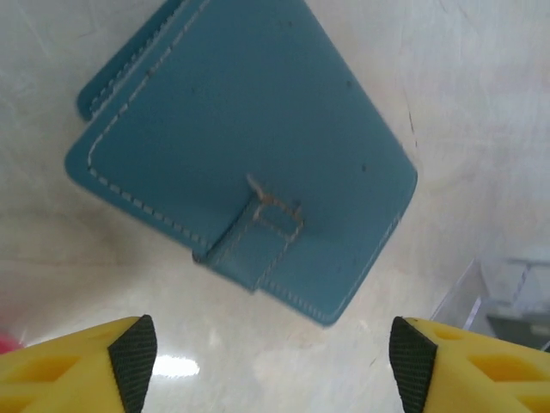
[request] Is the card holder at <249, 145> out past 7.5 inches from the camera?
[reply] no
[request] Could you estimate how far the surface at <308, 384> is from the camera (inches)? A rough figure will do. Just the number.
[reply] 6
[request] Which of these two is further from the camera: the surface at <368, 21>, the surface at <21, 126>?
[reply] surface at <368, 21>
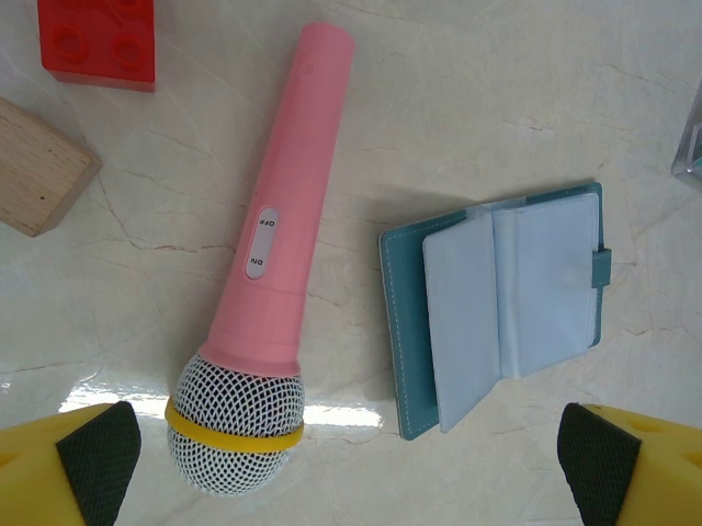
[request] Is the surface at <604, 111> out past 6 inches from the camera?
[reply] yes
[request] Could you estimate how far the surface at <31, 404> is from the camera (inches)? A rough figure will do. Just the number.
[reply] 6
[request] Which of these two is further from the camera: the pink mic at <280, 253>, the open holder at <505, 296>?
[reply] open holder
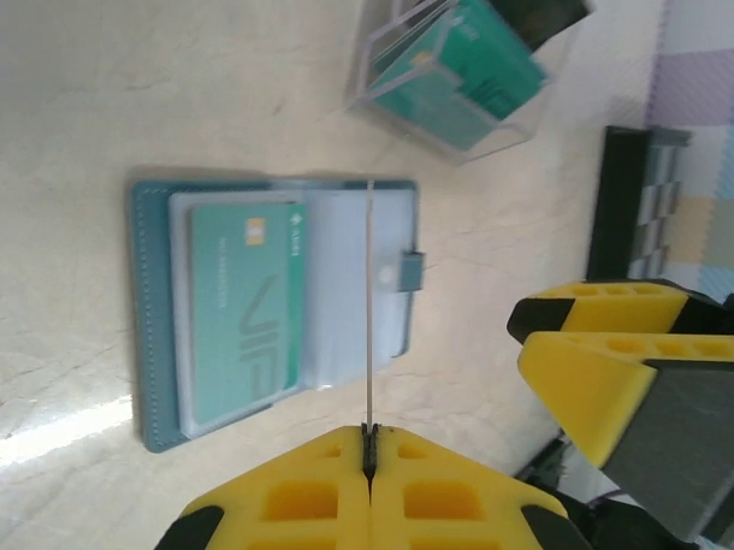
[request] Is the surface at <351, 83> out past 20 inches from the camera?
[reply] no
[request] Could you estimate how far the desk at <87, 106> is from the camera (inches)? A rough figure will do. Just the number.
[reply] 6
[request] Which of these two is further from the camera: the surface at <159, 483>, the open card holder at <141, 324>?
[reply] surface at <159, 483>
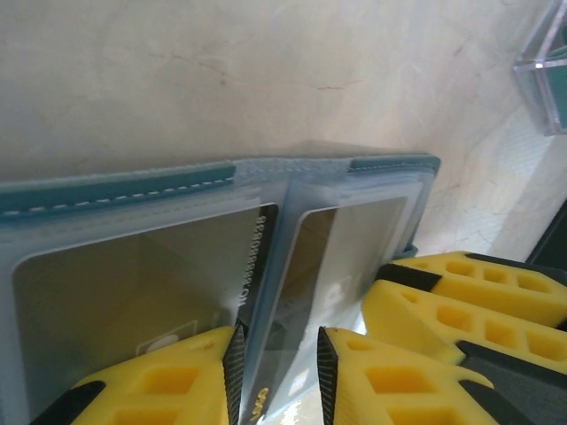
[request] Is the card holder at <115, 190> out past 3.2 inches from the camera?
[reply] no
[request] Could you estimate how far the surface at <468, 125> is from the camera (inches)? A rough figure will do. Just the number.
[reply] 6
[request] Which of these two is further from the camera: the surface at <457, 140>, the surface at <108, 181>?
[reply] surface at <457, 140>
